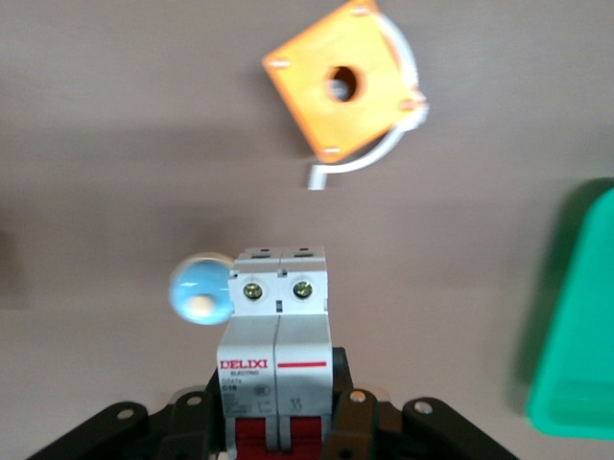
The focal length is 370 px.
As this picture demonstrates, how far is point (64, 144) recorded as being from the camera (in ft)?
1.00

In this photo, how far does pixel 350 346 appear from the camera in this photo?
37.2 centimetres

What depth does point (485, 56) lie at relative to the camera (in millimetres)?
288

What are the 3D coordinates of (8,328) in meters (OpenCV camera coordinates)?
(-0.296, 0.095, 0.361)

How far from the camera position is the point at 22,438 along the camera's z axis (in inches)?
15.99

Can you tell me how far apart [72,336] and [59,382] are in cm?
6.1

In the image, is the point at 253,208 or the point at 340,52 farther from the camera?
the point at 253,208

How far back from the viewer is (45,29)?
0.28 metres

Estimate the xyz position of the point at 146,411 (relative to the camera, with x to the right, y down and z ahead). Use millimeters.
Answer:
(-49, 55, 112)

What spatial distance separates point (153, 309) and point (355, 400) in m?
0.29

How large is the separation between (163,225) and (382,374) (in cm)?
26.2

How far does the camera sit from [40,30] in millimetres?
279

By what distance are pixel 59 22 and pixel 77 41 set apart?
17 millimetres

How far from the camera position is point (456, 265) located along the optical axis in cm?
34.5

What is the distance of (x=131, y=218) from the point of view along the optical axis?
32.6cm

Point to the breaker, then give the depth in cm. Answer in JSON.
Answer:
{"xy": [276, 331], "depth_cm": 12.8}

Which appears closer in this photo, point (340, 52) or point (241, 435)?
point (241, 435)

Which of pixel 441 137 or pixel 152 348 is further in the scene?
pixel 152 348
